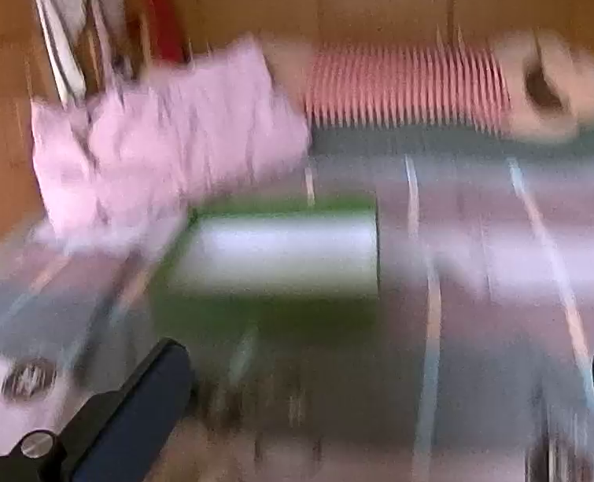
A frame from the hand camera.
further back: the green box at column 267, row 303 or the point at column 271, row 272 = The point at column 271, row 272.
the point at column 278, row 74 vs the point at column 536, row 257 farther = The point at column 278, row 74.
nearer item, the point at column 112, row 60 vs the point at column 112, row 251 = The point at column 112, row 251.
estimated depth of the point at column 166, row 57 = 133 centimeters.
